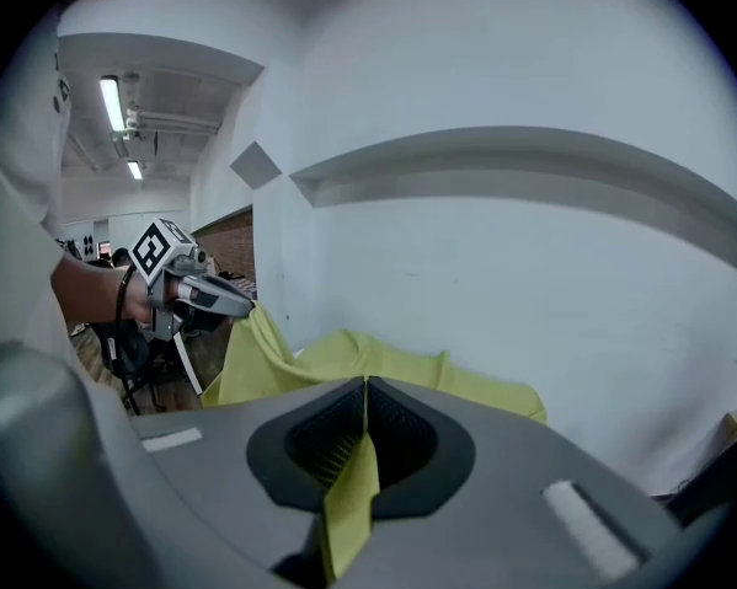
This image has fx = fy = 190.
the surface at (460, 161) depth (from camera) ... 48.9 cm
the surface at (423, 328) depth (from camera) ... 71.1 cm
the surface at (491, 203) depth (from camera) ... 47.4 cm
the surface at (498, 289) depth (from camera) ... 52.1 cm
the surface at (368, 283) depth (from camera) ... 82.8 cm
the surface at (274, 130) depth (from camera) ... 63.8 cm
